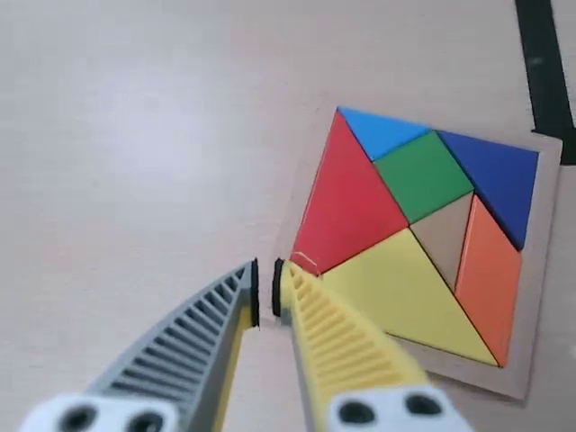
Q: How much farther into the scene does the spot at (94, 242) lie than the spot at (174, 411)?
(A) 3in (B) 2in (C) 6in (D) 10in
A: C
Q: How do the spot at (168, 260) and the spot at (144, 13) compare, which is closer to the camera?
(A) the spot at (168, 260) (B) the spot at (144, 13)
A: A
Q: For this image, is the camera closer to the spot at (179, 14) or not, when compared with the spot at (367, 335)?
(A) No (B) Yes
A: A
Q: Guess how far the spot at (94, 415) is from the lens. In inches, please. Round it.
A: 3in.
